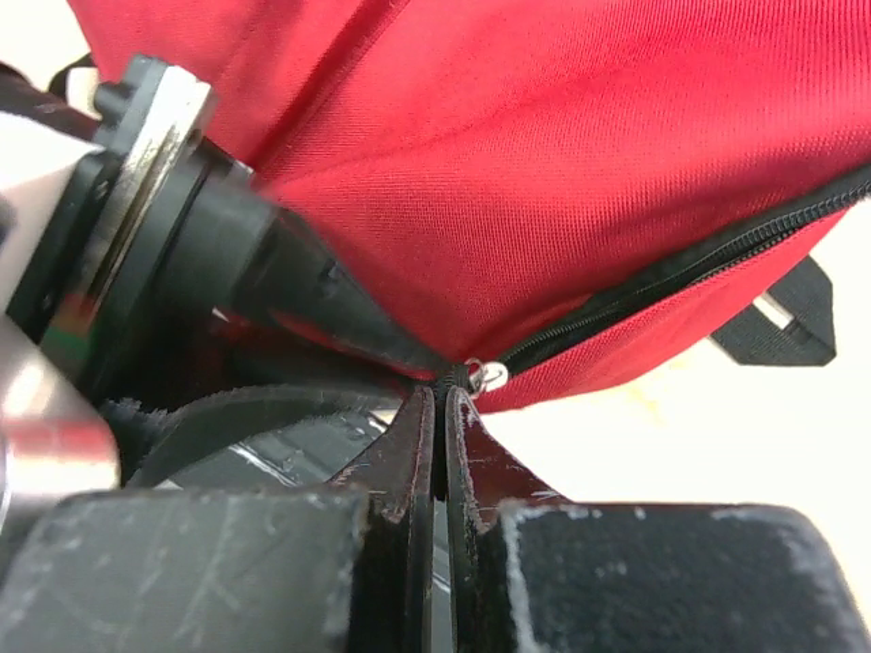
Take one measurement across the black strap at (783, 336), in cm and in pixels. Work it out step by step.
True size ≈ 4.8 cm
Edge pixels: (749, 365), (832, 297)
Apparent size = sqrt((832 - 749)^2 + (365 - 297)^2) = 107 px
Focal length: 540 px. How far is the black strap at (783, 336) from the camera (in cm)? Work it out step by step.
Depth = focal length * true size / apparent size = 540 * 4.8 / 107 = 24.2 cm
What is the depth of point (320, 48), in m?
0.188
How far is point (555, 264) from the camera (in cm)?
16.4
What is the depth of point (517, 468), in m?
0.088
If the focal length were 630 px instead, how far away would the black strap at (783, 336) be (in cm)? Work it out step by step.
Depth = focal length * true size / apparent size = 630 * 4.8 / 107 = 28.3 cm
